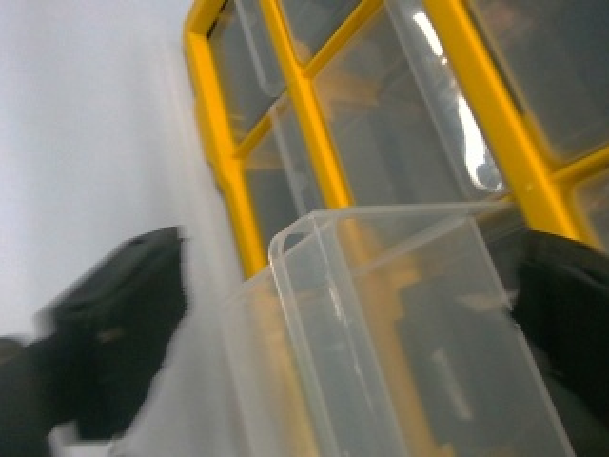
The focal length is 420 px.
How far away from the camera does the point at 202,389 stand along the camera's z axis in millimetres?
261

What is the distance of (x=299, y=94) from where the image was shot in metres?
0.246

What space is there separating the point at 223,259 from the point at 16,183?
137 millimetres

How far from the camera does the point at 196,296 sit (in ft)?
0.931

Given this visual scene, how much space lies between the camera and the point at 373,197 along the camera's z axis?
0.705ft

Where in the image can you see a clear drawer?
[400,322]

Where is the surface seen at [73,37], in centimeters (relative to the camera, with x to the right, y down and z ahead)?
(-17.3, -14.3, 30.8)

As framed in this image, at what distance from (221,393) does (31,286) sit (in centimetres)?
12.9

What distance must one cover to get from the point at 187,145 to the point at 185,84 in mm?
62

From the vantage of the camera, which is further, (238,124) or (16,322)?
(238,124)

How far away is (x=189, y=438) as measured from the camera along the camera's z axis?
0.806ft

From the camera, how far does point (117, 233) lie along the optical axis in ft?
0.886

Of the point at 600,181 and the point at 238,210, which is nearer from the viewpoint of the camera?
the point at 600,181

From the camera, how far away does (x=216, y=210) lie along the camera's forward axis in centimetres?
31.9

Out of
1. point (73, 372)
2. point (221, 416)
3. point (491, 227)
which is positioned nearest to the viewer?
point (73, 372)

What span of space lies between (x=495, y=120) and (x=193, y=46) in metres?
0.273

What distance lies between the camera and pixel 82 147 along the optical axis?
0.279m

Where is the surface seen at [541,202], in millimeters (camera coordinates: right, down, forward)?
(83, -9, 144)
